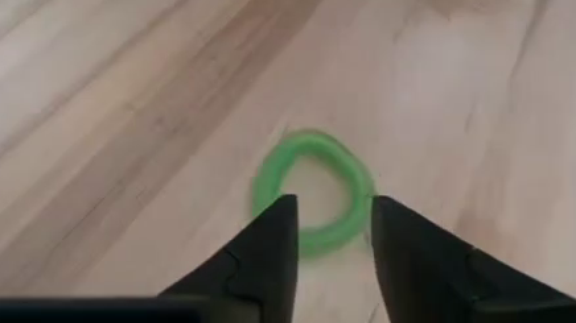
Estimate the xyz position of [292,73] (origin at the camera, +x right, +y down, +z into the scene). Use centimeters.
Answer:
(0.2, -4.1, 19.6)

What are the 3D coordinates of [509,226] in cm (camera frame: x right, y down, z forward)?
(10.3, 3.0, 19.7)

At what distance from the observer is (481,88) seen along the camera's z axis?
22.8 cm

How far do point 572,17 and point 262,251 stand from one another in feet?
1.012

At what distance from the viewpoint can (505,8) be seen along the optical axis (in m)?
0.263

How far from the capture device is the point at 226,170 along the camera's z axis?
16.9 cm

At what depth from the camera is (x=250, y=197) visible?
0.167 meters

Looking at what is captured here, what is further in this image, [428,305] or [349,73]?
[349,73]

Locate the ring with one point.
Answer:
(312,208)

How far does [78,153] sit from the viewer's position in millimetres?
155

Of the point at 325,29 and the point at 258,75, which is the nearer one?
the point at 258,75

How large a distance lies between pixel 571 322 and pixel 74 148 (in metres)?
0.157

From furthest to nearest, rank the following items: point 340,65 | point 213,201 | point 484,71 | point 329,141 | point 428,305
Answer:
point 484,71, point 340,65, point 329,141, point 213,201, point 428,305

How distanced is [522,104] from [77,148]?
0.222m

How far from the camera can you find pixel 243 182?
0.169 m

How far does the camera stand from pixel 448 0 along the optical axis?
0.250 m

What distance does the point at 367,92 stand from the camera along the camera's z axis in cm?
20.4

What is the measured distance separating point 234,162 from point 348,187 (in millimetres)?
49
